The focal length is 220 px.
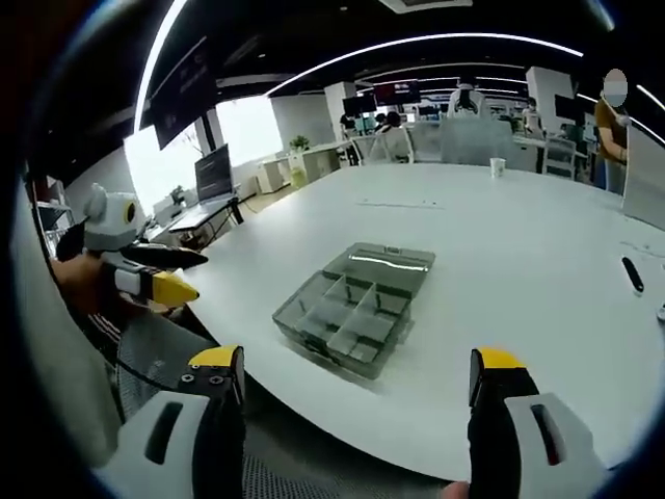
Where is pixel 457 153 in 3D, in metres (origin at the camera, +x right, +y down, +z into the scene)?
(0.633, -0.586, 1.072)

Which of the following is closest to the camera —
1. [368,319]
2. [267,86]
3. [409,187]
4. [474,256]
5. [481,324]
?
[481,324]

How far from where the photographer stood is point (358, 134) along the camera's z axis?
3967 millimetres

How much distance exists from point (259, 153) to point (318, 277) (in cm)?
521.7

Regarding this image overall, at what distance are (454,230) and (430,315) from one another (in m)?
0.255

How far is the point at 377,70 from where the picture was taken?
13.844 feet

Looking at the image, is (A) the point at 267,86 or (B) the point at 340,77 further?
(B) the point at 340,77

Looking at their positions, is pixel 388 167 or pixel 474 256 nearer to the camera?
pixel 474 256

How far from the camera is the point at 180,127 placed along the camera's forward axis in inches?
25.10

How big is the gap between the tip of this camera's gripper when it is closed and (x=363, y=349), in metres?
0.156

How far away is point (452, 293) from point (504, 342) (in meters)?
0.117

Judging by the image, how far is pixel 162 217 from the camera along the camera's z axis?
6.104 ft

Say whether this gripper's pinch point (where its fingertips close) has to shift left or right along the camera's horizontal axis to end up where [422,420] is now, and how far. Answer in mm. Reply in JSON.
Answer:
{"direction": "right", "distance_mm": 65}

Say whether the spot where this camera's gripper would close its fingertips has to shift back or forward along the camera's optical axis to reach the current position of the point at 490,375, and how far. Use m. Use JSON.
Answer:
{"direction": "back", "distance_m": 0.058}

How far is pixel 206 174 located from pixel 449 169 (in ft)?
3.899

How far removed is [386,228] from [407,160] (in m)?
1.933

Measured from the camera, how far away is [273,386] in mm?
239

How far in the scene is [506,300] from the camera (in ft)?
0.872

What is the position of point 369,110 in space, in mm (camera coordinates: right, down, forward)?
(391, -2731, 3544)

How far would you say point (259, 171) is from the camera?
4.572m

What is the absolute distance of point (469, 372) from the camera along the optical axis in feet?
0.657

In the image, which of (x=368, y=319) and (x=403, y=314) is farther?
(x=368, y=319)

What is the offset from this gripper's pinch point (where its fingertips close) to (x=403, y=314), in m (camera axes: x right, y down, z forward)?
(0.054, 0.017, 0.122)

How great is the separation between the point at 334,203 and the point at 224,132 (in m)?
4.650

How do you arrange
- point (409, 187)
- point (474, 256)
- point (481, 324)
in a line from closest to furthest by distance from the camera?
point (481, 324) → point (474, 256) → point (409, 187)

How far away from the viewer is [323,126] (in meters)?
5.729

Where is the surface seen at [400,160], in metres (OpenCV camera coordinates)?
(0.559, -1.009, 2.184)
